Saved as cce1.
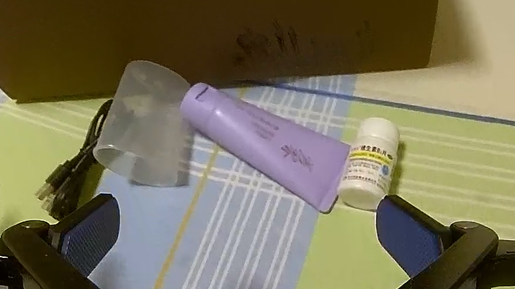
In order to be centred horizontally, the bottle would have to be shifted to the left.
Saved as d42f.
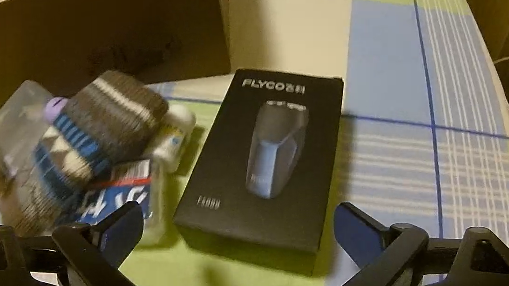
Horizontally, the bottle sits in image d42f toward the left.
